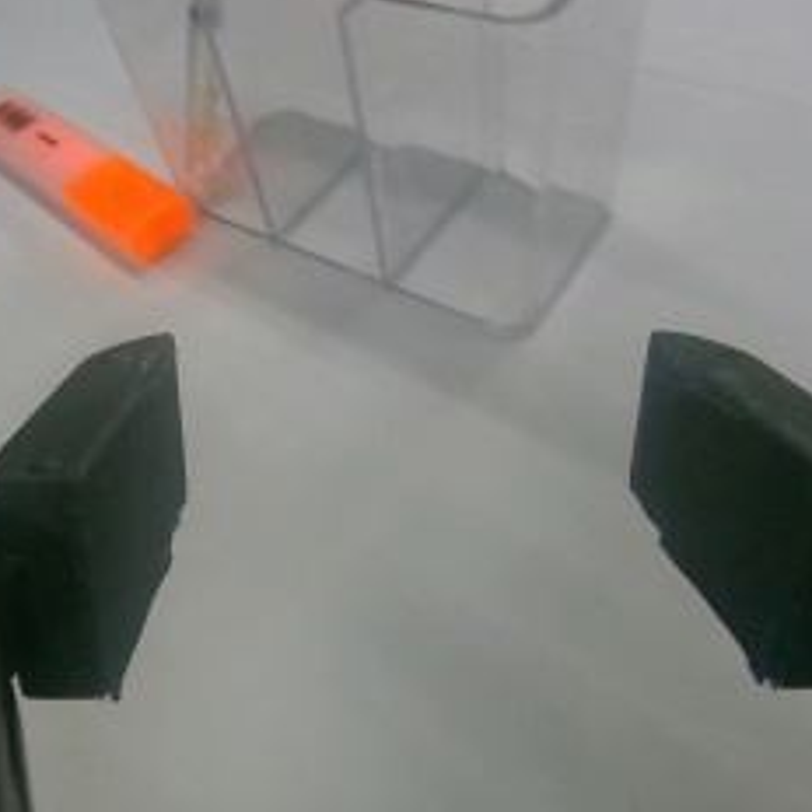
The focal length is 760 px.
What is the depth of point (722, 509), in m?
0.085
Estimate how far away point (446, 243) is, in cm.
18.8
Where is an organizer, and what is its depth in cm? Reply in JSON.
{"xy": [386, 106], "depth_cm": 16.4}
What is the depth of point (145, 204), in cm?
23.2
